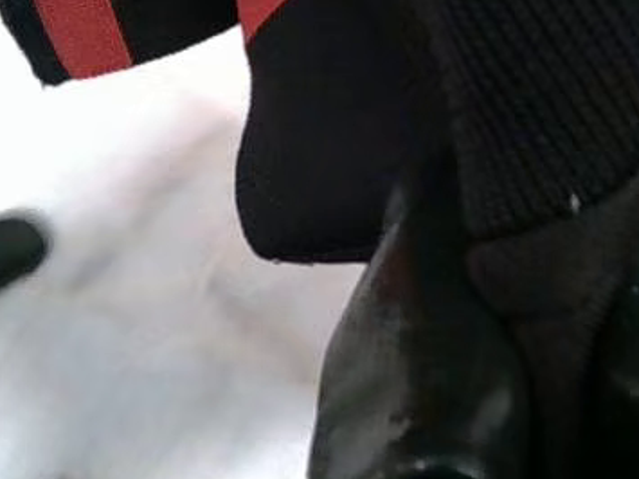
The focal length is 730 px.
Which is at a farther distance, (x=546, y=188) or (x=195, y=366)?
(x=195, y=366)

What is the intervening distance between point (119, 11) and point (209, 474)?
0.67 metres

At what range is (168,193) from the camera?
80.5 cm

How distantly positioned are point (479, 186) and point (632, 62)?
0.051ft

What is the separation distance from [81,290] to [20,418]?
5.06 inches

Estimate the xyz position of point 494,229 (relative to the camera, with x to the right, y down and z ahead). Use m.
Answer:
(0.015, -0.001, 0.060)

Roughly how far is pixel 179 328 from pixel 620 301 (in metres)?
0.74

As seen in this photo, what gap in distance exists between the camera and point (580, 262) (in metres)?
0.06

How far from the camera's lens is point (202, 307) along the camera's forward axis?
30.97 inches

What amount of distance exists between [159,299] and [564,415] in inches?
29.42

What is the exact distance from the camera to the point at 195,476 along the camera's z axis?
751 mm

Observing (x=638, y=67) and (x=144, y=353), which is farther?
(x=144, y=353)

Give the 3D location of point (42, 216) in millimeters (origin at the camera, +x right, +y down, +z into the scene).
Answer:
(-282, -25, 783)

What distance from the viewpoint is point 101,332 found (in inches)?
30.15

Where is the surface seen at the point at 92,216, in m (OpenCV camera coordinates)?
(-0.234, -0.025, 0.791)

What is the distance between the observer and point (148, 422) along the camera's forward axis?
0.75 metres

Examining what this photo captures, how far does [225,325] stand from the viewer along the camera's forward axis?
0.79 m

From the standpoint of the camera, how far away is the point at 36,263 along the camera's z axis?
76.1 centimetres

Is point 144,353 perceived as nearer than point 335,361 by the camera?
No

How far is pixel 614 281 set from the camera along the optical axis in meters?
0.06

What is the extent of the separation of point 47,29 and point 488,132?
117 millimetres
